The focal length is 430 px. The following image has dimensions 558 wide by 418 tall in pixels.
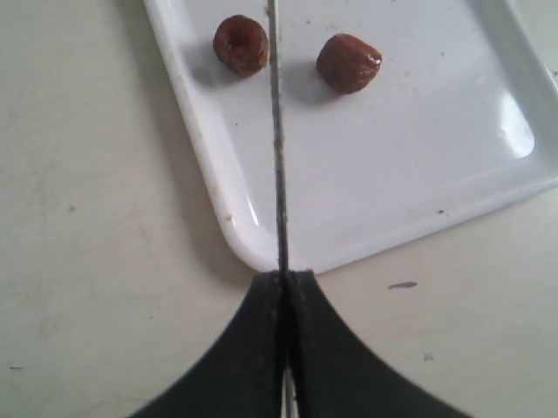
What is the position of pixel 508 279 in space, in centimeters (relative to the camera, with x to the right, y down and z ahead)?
(11.0, 4.3, 20.6)

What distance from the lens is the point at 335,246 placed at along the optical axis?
19.6 centimetres

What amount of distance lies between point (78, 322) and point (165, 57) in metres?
0.123

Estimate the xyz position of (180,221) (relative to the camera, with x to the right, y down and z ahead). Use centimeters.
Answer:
(-4.3, 1.4, 19.0)

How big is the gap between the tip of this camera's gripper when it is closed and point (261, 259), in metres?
0.064

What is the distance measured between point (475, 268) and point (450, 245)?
0.052 feet

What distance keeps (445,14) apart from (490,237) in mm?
126

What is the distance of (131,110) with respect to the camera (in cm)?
20.1

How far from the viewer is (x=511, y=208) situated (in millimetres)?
217

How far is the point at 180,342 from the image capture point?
6.97 inches

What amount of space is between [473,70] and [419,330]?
0.463ft

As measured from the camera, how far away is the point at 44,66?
0.201 m

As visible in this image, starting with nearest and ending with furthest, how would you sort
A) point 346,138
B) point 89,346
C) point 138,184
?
point 89,346 → point 138,184 → point 346,138

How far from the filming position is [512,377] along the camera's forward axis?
0.194 m

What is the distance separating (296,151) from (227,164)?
34 millimetres

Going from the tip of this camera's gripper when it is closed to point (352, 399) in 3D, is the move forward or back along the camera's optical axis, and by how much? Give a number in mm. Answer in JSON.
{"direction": "back", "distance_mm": 58}

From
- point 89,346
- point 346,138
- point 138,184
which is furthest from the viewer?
point 346,138

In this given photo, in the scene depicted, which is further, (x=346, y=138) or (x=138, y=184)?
(x=346, y=138)

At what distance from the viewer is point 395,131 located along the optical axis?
218mm

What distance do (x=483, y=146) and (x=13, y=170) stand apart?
0.223 metres

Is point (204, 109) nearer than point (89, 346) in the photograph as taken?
No

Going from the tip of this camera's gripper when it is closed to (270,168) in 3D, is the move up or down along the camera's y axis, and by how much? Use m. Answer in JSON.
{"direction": "up", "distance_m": 0.042}

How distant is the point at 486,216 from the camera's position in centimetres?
21.4

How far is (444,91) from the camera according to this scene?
22.9cm

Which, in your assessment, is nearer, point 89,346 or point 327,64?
point 89,346

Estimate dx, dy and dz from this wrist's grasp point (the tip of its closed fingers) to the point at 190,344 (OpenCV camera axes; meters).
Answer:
(-0.037, 0.032, 0.058)

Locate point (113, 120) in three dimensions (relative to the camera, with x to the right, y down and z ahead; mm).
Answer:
(-75, -32, 199)
